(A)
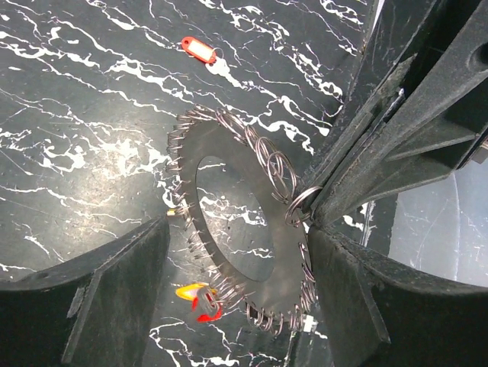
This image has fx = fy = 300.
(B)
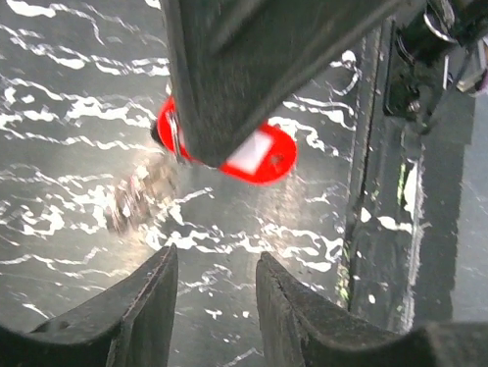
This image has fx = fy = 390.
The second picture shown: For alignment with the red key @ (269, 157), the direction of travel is right.
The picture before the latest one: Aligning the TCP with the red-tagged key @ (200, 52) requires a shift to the left.
